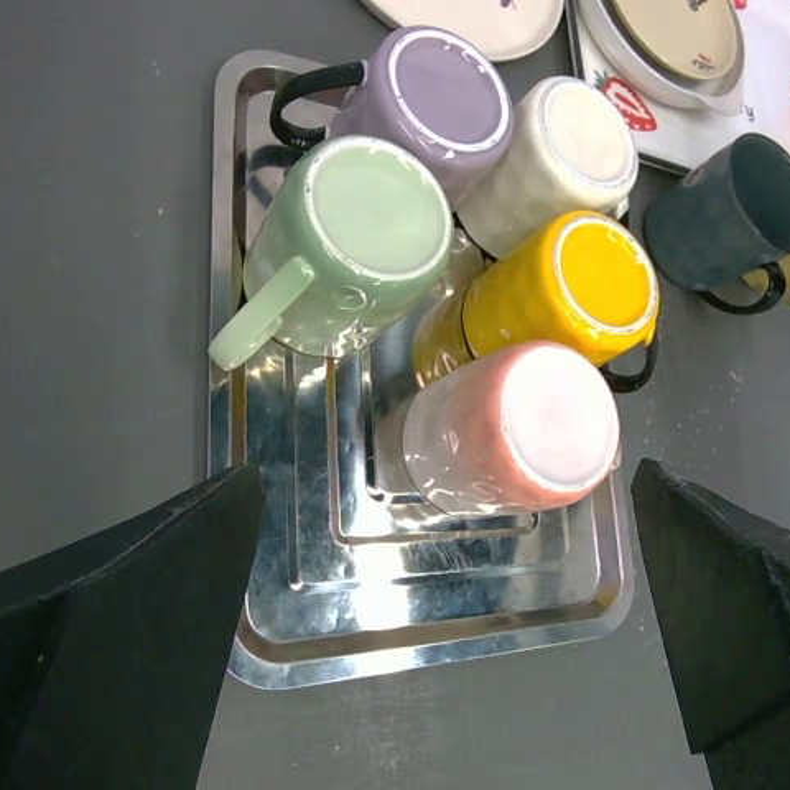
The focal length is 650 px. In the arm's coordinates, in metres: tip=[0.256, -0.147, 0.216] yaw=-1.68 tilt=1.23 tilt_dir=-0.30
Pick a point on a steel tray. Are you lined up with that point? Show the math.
Steel tray: at (372, 583)
Where the gripper would land if it went straight down: (258, 545)
Error right in the image ≈ 0.062 m
Error up in the image ≈ -0.016 m
Image right, in the arm's axes = (cos(yaw), sin(yaw)) = (cos(-1.68), sin(-1.68)) = (-0.109, -0.994)
Image up, in the arm's axes = (-sin(yaw), cos(yaw)) = (0.994, -0.109)
Move = error right × image right + error up × image up = 0.062 × (-0.109, -0.994) + (-0.016) × (0.994, -0.109) = (-0.023, -0.060) m
Goal = tip + move = (0.256, -0.147) + (-0.023, -0.060) = (0.233, -0.207) m
Distance to move = √((-0.023)² + (-0.060)²) = 0.064 m
Lined up (within 0.02 m)? 0.064 ≥ 0.02, so no
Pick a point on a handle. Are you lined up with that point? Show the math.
Handle: at (252, 328)
Where the gripper would land if it went straight down: (258, 545)
Error right in the image ≈ -0.023 m
Error up in the image ≈ 0.089 m
Image right, in the arm's axes = (cos(yaw), sin(yaw)) = (cos(-1.68), sin(-1.68)) = (-0.109, -0.994)
Image up, in the arm's axes = (-sin(yaw), cos(yaw)) = (0.994, -0.109)
Move = error right × image right + error up × image up = -0.023 × (-0.109, -0.994) + 0.089 × (0.994, -0.109) = (0.091, 0.013) m
Goal = tip + move = (0.256, -0.147) + (0.091, 0.013) = (0.347, -0.134) m
Distance to move = √(0.091² + 0.013²) = 0.092 m
Lined up (within 0.02 m)? 0.092 ≥ 0.02, so no
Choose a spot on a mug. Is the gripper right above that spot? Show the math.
Mug: at (351, 247)
Where the gripper would land if it went straight down: (258, 545)
Error right in the image ≈ 0.008 m
Error up in the image ≈ 0.119 m
Image right, in the arm's axes = (cos(yaw), sin(yaw)) = (cos(-1.68), sin(-1.68)) = (-0.109, -0.994)
Image up, in the arm's axes = (-sin(yaw), cos(yaw)) = (0.994, -0.109)
Move = error right × image right + error up × image up = 0.008 × (-0.109, -0.994) + 0.119 × (0.994, -0.109) = (0.117, -0.021) m
Goal = tip + move = (0.256, -0.147) + (0.117, -0.021) = (0.373, -0.168) m
Distance to move = √(0.117² + (-0.021)²) = 0.119 m
Lined up (within 0.02 m)? 0.119 ≥ 0.02, so no
